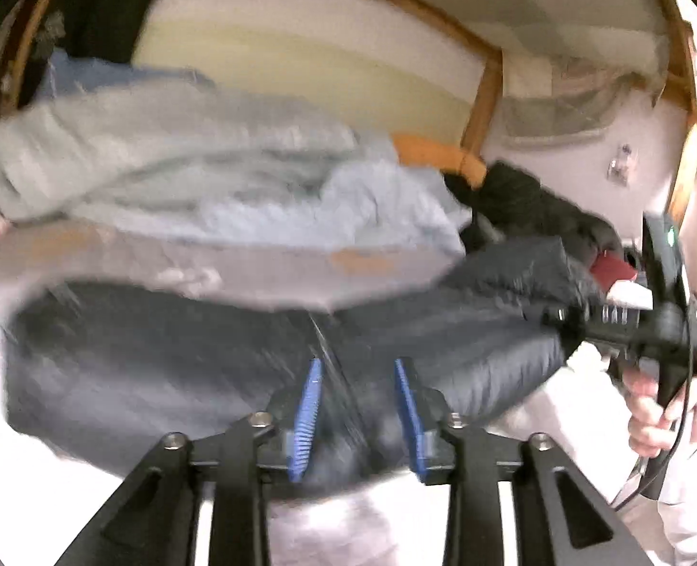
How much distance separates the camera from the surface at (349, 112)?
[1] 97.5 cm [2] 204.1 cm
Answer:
1
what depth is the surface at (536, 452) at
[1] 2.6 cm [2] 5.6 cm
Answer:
2
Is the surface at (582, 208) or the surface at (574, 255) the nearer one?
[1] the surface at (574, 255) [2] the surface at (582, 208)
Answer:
1
